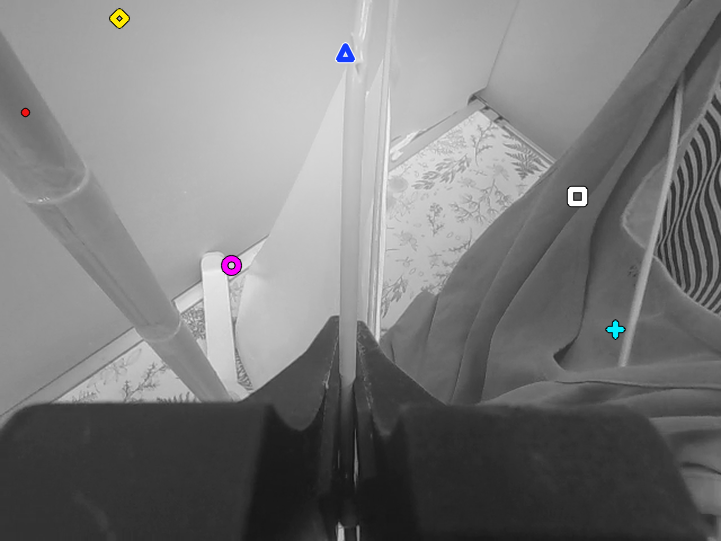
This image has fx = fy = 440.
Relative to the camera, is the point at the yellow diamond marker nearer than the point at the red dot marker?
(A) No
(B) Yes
A
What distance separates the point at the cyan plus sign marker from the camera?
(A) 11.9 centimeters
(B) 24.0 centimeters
B
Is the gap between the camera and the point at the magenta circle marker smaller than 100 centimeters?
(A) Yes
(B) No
A
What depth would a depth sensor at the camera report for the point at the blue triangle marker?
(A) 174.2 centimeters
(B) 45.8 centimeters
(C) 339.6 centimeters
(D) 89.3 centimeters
B
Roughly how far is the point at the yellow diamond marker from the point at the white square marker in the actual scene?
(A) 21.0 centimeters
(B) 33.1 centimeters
B
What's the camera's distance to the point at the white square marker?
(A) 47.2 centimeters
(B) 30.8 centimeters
B
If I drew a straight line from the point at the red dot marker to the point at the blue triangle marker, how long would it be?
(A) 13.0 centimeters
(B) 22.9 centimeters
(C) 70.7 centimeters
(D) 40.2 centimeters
D
